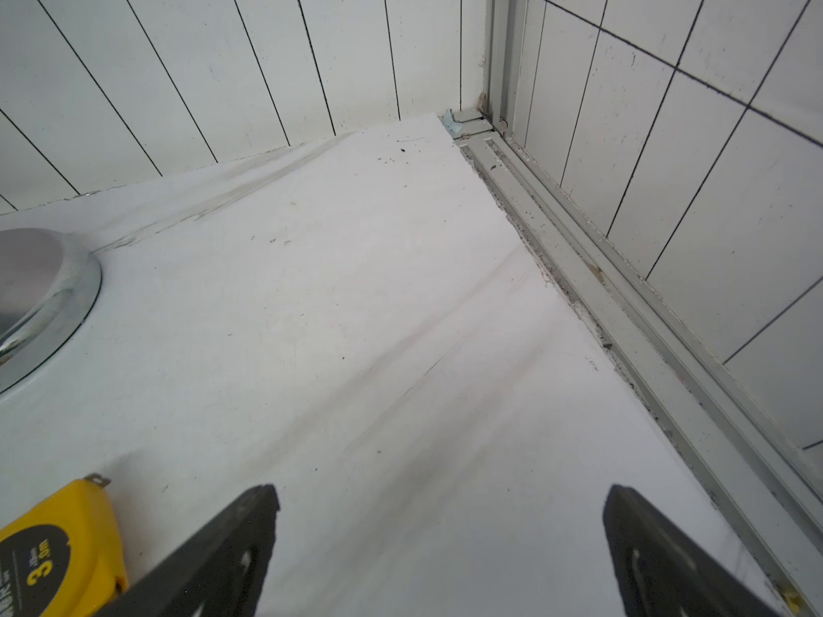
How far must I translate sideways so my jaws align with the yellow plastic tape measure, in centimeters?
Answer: 15.7cm left.
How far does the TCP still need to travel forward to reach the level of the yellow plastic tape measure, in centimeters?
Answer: Roughly 1.5cm.
